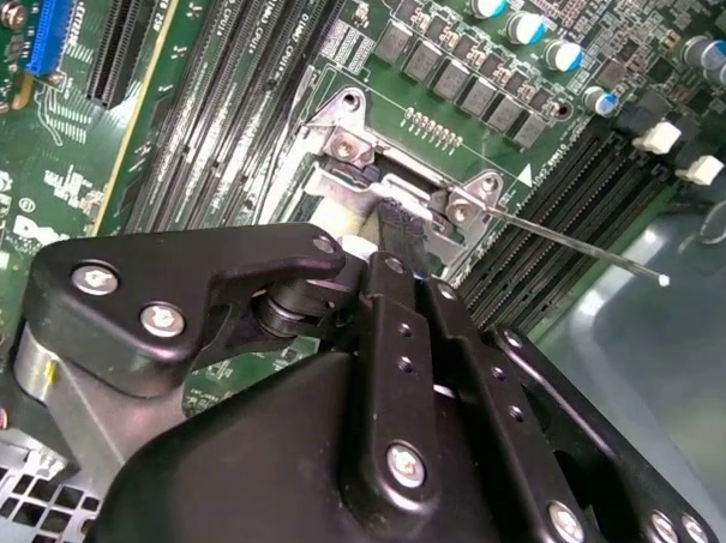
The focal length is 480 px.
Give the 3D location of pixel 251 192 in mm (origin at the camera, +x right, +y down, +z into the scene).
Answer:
(-39, -27, 164)

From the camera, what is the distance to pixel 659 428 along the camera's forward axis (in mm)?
146

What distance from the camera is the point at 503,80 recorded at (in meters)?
0.148

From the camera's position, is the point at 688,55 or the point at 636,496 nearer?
the point at 636,496

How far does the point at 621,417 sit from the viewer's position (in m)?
0.159

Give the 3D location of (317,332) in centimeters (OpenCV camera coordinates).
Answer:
(-1.1, 1.4, 11.3)

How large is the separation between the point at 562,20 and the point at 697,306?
0.099 meters

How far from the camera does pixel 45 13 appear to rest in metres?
0.126

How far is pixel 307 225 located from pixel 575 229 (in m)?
0.106

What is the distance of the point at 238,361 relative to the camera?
20.5cm

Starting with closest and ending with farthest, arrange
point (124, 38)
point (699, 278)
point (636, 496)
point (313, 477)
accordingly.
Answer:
point (313, 477) < point (636, 496) < point (124, 38) < point (699, 278)

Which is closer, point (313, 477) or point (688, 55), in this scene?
point (313, 477)

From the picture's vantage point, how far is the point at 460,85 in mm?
143

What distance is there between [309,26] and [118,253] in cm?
9.5

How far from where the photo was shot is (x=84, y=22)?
0.445 ft

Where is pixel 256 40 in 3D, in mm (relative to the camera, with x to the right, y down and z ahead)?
(-32, -68, 139)

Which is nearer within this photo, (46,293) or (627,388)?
(46,293)

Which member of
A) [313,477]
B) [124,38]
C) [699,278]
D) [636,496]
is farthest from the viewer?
[699,278]

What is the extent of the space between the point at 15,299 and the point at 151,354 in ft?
0.534

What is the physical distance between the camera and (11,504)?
0.770ft

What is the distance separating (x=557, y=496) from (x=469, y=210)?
110 millimetres

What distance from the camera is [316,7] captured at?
0.135 meters

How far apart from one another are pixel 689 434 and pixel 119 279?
0.154m
